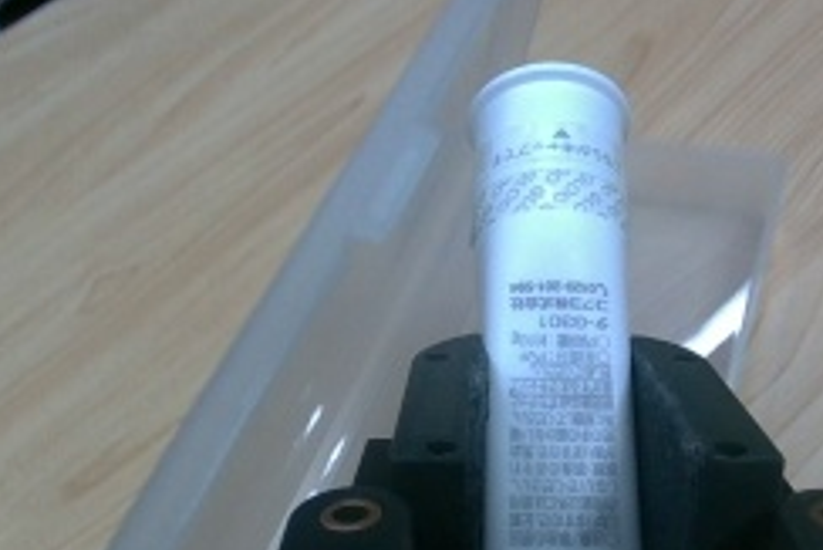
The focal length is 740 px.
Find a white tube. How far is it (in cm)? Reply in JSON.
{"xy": [554, 379], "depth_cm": 9.8}
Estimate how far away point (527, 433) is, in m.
0.095
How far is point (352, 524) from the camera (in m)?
0.074
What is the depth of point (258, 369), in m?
0.081
